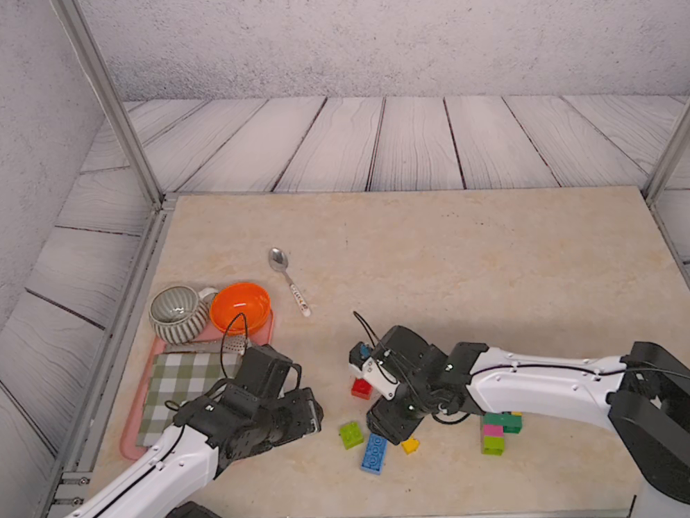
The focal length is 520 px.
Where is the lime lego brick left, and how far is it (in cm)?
(352, 435), 85.9 cm
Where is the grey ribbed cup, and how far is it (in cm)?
(179, 314), 101.8 cm
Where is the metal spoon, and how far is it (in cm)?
(278, 257), 109.5 cm
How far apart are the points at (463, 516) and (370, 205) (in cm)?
66.5
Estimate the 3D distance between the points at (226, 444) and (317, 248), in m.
0.584
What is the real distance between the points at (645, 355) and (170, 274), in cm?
91.3
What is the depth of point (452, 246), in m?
1.143
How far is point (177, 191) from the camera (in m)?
1.276
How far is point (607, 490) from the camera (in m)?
0.819
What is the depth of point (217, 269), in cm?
110.8
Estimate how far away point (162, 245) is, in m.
1.156
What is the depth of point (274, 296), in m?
1.075
